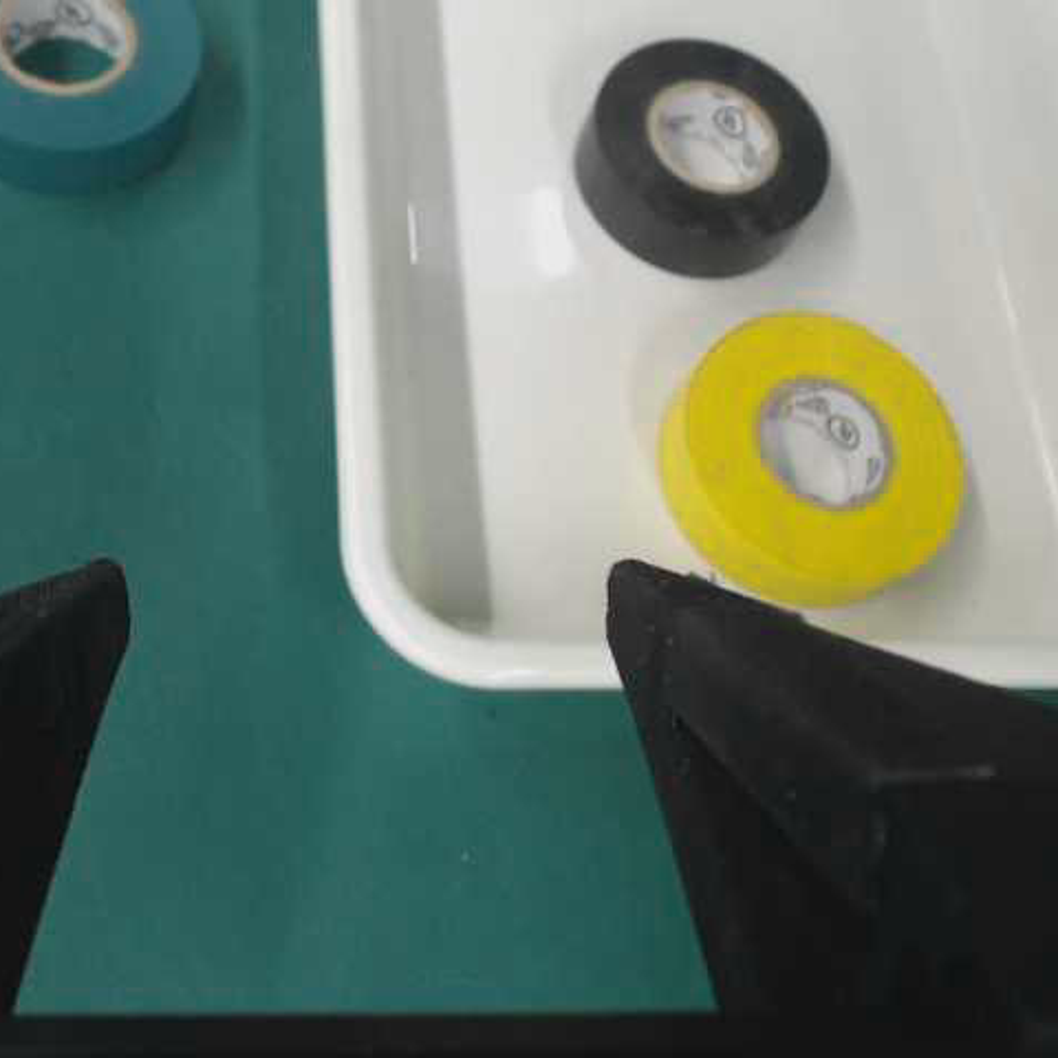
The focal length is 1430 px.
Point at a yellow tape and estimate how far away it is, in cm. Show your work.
Pixel: (796, 391)
Edge pixels: (706, 359), (916, 569)
Span in the image = √((916 - 706)² + (569 - 359)²) = 297 px
Physical span ≈ 7.1 cm
Distance from the camera = focal length · physical span / span in the image = 1430 · 7.1 / 297 = 34.2 cm
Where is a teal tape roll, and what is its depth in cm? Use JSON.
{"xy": [62, 137], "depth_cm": 34.7}
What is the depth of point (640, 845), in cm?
32.3
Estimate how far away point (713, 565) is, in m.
0.351
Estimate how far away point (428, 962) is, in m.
0.305
